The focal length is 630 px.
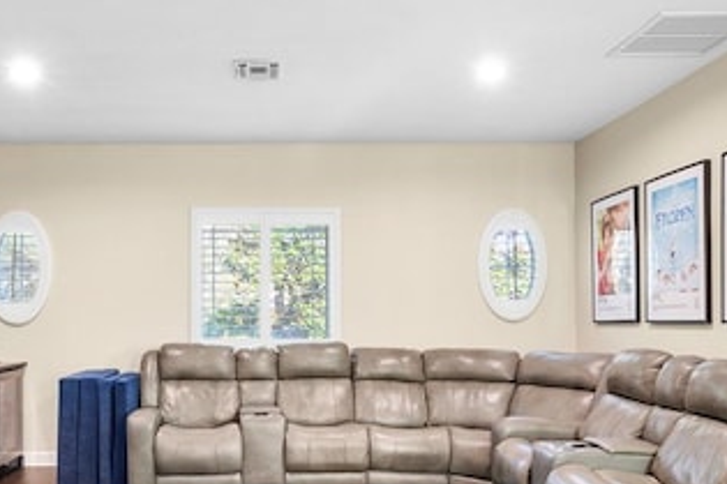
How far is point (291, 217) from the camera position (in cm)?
549

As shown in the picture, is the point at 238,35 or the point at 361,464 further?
the point at 361,464

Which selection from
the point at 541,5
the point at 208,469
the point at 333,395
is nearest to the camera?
the point at 541,5

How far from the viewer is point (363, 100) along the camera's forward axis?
457cm

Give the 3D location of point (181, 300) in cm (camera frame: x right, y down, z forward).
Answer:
(-157, 51, 524)

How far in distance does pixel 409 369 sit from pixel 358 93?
84.7 inches

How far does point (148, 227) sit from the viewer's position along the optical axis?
17.2 ft

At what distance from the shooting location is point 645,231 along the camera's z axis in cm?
489

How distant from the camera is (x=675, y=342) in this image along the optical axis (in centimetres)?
449

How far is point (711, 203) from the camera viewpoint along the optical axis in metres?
4.25

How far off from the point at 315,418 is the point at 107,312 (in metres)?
1.98

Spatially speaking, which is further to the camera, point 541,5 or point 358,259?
point 358,259

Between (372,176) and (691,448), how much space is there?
3.22 metres

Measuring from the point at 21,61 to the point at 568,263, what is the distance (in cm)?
450

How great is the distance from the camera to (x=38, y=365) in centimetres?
492

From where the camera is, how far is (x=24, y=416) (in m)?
4.82

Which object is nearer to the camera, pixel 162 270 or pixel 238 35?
pixel 238 35

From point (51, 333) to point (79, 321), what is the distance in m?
0.25

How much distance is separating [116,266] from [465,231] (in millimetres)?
2992

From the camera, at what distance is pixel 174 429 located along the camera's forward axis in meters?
4.30

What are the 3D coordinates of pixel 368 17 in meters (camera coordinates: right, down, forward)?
(-0.02, -1.07, 3.36)

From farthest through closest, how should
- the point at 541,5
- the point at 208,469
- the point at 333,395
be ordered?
1. the point at 333,395
2. the point at 208,469
3. the point at 541,5

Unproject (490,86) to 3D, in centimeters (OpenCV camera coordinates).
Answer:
(76, -95, 446)
